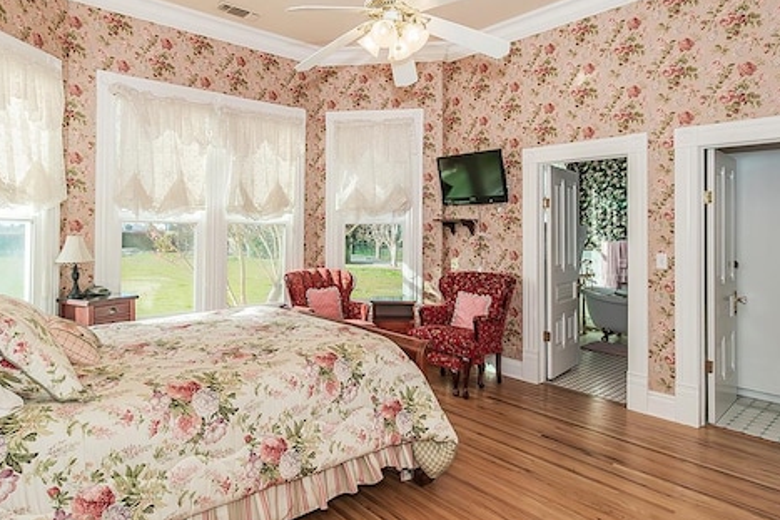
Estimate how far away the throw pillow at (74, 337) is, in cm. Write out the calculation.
Edge pixels: (56, 316), (89, 365)
Actual size ≈ 26.2 cm
Size in the image = √((89 − 56)² + (365 − 316)²) = 59 px
Focal length ≈ 500 px
Depth = focal length × actual size ÷ size in the image = 500 × 26.2 ÷ 59 = 222.0 cm
